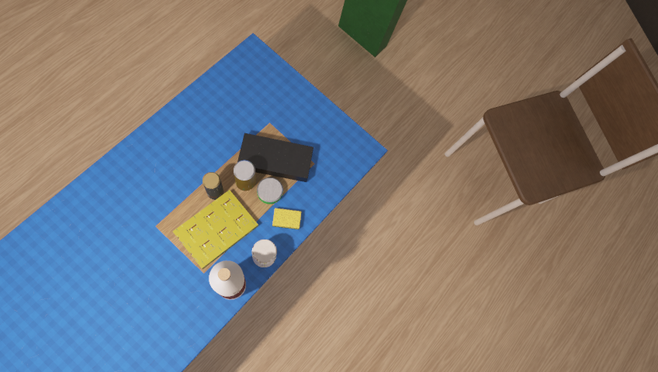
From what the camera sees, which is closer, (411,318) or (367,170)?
(367,170)

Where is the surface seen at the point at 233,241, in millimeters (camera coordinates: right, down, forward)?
(-299, 173, 1421)

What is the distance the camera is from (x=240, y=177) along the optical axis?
138.5 cm

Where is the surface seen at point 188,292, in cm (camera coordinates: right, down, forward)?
(-42.6, 32.4, 138.4)

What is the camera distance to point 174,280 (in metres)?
1.388

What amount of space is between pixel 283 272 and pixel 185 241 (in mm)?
741

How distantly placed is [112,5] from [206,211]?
1536 mm

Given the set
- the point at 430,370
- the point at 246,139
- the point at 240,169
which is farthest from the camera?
the point at 430,370

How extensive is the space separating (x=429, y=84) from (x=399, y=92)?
18.5 cm

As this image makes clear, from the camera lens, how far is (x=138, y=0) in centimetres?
237.1

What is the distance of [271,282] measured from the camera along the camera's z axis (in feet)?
6.713

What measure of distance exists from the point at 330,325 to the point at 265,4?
1.708m

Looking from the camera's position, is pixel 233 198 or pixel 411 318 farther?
pixel 411 318

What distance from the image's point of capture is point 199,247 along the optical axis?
55.17 inches

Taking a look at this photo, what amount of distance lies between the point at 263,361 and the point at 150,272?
2.584 ft

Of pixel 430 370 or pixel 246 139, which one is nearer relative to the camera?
pixel 246 139

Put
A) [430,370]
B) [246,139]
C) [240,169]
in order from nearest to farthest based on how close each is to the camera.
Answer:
[240,169]
[246,139]
[430,370]

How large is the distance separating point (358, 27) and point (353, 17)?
0.193ft

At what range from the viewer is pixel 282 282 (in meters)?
2.053

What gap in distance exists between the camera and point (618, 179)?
2.466m

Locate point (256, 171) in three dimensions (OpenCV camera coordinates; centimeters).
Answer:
(-24.2, -4.8, 151.5)

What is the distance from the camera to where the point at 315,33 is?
2.465m

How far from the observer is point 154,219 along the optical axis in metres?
1.432
